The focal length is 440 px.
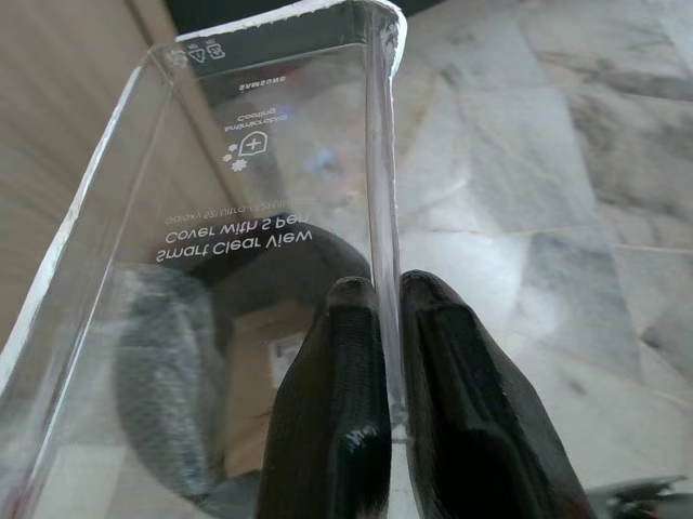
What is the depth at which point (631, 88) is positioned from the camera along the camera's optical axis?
93.8cm

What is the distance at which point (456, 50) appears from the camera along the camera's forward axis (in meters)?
0.956

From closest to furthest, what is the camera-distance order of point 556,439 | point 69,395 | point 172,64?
point 556,439
point 69,395
point 172,64

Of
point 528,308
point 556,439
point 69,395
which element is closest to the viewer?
point 556,439

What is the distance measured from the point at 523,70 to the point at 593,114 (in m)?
0.172

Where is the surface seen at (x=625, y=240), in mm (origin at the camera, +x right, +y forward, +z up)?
(527, 837, 32)

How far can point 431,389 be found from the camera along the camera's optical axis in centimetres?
6.5

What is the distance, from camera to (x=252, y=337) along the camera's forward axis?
5.85 inches

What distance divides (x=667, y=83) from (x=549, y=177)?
367 millimetres

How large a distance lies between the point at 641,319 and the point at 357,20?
864 mm

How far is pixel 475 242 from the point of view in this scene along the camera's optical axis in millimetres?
826

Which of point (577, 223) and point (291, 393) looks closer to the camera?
point (291, 393)

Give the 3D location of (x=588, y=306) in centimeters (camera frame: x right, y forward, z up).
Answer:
(43.4, 79.7, -8.9)

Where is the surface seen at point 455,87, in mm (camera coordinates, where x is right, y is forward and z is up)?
(224, 927, 358)

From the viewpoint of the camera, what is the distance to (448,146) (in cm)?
88.5

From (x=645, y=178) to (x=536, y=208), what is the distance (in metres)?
0.238

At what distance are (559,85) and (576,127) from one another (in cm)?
10.3

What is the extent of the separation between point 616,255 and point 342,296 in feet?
2.981

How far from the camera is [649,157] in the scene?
2.917ft

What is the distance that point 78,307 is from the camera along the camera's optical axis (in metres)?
0.117

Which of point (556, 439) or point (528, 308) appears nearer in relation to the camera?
point (556, 439)

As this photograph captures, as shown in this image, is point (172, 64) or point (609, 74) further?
point (609, 74)

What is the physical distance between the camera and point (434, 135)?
0.891 meters
